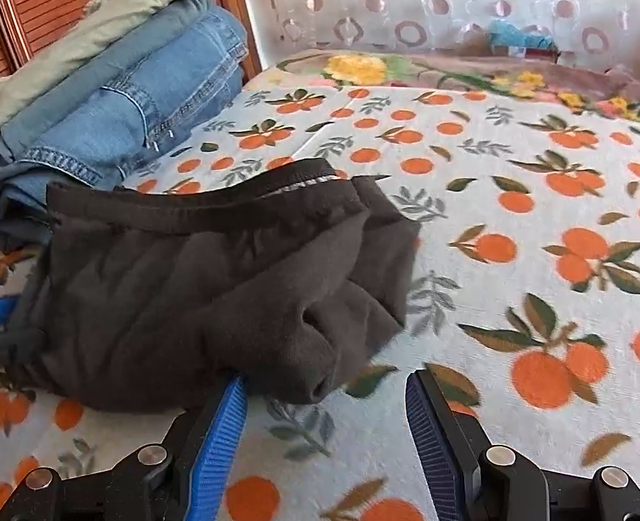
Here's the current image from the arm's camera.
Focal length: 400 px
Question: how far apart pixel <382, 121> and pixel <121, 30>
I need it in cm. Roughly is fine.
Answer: 22 cm

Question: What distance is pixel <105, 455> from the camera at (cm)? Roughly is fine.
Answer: 14 cm

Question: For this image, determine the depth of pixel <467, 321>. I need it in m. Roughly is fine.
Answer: 0.16 m

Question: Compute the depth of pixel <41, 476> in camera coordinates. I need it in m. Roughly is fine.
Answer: 0.06 m

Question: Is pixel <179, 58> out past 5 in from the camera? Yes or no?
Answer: yes

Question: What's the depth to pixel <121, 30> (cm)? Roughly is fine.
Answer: 25 cm

